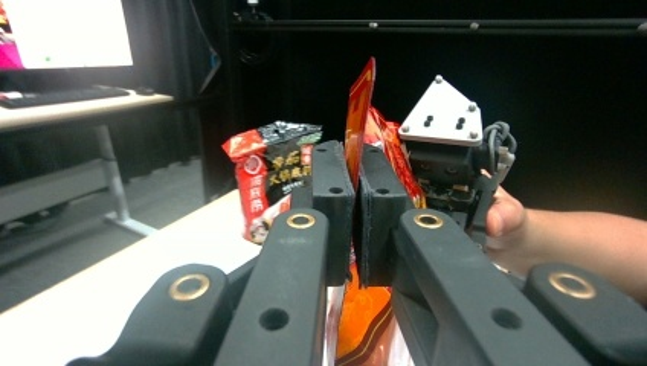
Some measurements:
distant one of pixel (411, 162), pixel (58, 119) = pixel (58, 119)
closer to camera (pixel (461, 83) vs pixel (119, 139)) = pixel (461, 83)
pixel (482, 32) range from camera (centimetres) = 92
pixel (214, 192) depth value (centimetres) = 167
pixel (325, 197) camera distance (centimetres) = 9
